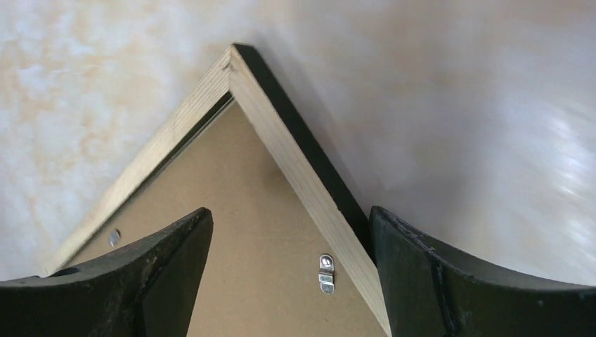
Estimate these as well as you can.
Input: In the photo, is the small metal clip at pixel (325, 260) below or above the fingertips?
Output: below
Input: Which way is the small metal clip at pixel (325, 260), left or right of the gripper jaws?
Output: right
